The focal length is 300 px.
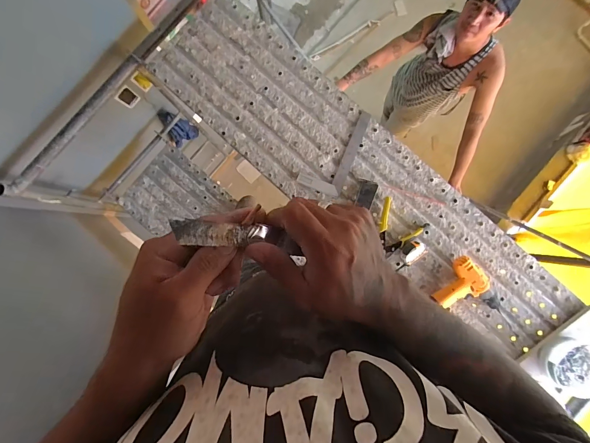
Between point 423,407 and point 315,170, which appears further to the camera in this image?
point 315,170

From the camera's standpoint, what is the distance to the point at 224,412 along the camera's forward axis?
8.26 inches

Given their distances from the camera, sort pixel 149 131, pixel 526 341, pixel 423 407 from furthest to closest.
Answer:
pixel 149 131, pixel 526 341, pixel 423 407

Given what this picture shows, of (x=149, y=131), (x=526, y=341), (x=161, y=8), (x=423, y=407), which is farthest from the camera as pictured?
(x=149, y=131)

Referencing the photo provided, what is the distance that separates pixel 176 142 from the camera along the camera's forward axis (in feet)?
5.441

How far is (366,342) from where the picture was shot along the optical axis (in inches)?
10.34

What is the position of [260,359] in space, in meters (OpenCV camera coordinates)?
(-0.028, 0.114, 0.251)

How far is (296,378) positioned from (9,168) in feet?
4.252

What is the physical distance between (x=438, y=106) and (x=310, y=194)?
115.9 cm

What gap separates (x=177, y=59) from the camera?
99.8 centimetres

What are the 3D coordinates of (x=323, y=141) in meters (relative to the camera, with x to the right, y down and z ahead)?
(0.094, -0.261, 0.989)

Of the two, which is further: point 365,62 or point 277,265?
point 365,62

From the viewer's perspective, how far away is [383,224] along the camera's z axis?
0.949 meters

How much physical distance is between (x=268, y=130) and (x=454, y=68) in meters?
1.021

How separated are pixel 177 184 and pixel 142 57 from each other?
559 millimetres

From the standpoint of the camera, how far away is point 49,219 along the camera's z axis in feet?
3.806

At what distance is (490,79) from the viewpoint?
132.6 cm

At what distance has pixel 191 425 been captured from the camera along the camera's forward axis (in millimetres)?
203

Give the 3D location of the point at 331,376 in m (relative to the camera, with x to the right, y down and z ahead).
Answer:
(0.028, 0.119, 0.234)

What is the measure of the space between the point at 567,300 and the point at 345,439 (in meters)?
1.132

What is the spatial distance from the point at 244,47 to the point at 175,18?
24.7 centimetres

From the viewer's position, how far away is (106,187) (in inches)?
55.96

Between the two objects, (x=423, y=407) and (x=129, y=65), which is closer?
(x=423, y=407)
